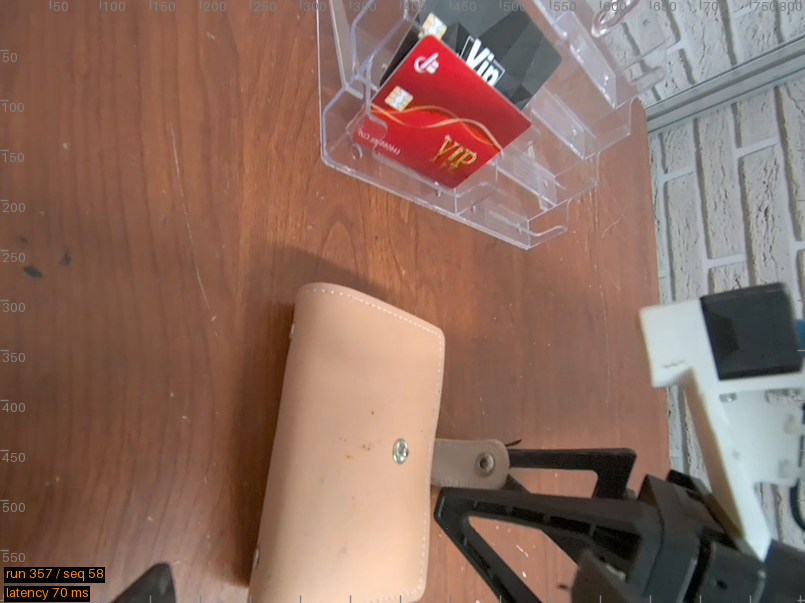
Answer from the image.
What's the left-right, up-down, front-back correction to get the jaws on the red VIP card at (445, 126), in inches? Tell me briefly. 1.3in right, 3.5in up and 6.1in forward in the hand's frame.
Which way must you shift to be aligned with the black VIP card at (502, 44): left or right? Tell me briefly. The black VIP card at (502, 44)? right.
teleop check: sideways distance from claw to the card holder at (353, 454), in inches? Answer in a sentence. I'd say 0.3in left.
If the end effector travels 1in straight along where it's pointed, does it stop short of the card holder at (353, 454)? Yes
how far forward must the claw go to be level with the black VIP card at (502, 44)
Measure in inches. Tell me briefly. Approx. 6.0in.
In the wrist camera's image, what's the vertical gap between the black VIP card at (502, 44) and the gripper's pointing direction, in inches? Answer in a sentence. Offset is 4.7in up.
